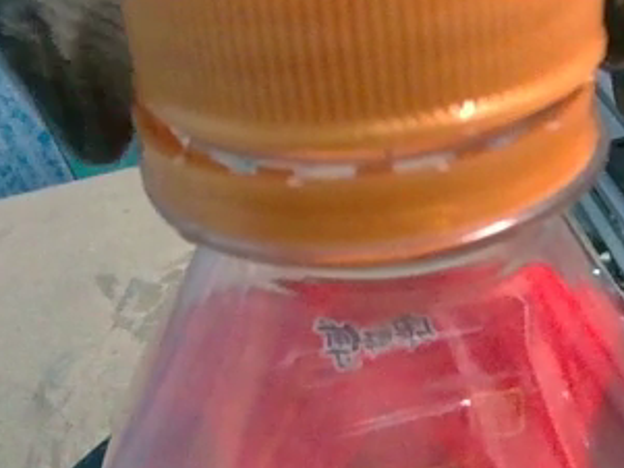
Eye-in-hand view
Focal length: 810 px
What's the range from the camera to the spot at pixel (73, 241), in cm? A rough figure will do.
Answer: 63 cm.
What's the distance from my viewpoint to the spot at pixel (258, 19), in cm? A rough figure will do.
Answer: 4 cm.
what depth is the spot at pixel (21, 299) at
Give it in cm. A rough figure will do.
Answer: 58 cm.
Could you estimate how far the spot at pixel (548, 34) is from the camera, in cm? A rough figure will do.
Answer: 4 cm.
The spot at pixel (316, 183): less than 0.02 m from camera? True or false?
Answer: False.
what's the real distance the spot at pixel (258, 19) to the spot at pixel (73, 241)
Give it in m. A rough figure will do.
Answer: 0.61 m.
